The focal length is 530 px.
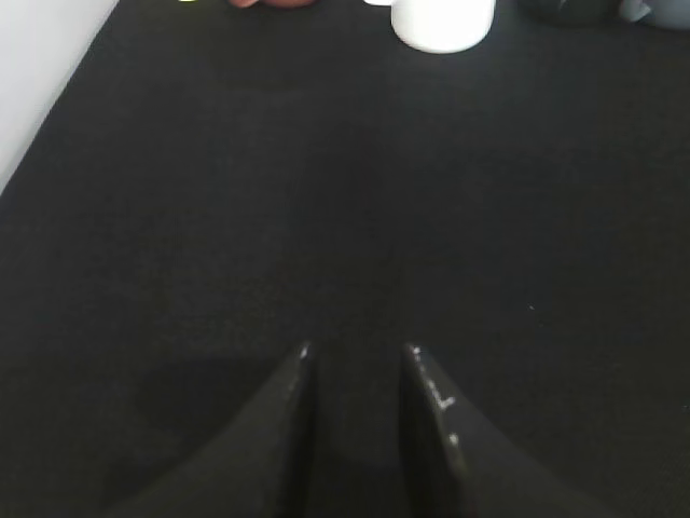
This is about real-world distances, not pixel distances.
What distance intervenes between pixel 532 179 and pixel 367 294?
15.1cm

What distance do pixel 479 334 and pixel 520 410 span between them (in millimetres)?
47

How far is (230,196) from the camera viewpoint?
1.230 ft

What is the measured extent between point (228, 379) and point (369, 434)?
8.3cm

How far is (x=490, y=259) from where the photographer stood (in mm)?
339

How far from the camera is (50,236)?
357mm

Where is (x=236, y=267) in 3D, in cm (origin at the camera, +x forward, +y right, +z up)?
(34.0, -7.0, -1.8)

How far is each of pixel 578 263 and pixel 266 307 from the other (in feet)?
0.65

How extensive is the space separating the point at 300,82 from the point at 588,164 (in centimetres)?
23.5

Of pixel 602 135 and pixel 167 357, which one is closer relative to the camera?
pixel 167 357

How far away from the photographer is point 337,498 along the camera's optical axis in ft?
0.84

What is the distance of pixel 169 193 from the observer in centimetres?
37.7

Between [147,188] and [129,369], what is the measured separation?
0.14m

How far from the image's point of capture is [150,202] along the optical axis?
1.224 ft

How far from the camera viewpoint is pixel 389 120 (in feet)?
1.37

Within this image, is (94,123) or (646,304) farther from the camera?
(94,123)

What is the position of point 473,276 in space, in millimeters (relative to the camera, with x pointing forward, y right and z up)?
(332, 80, -23)

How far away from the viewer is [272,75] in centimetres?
45.4

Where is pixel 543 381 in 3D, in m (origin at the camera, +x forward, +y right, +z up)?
(0.292, 0.108, -0.078)

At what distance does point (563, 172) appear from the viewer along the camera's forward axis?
1.255 feet
